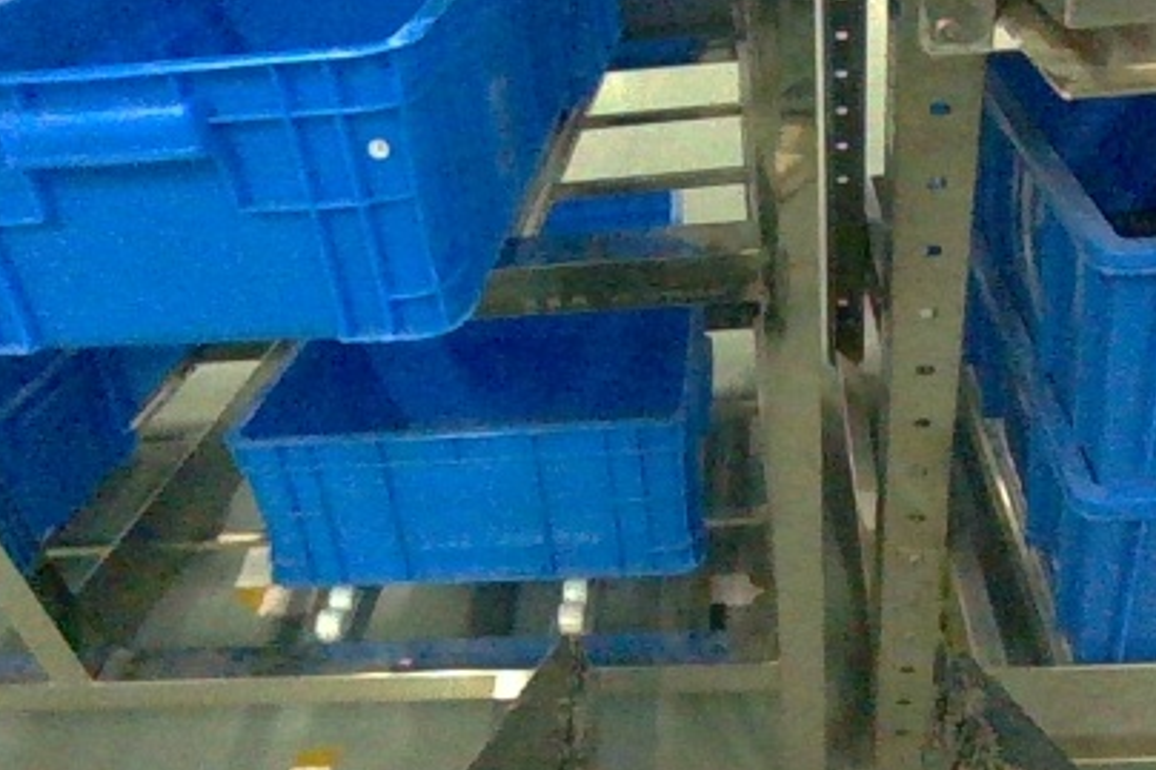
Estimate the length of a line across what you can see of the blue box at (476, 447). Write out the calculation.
True size ~ 41.4 cm
Edge pixels: (236, 455), (699, 441)
Apparent size = sqrt((699 - 236)**2 + (455 - 441)**2) = 463 px
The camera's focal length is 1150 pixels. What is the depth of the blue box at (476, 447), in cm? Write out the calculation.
Distance = focal length * true size / apparent size = 1150 * 41.4 / 463 = 102.8 cm
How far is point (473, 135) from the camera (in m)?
0.67
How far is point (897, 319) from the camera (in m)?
0.78
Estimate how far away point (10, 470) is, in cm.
114.9
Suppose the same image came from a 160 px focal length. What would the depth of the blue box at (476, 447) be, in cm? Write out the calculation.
Distance = focal length * true size / apparent size = 160 * 41.4 / 463 = 14.3 cm
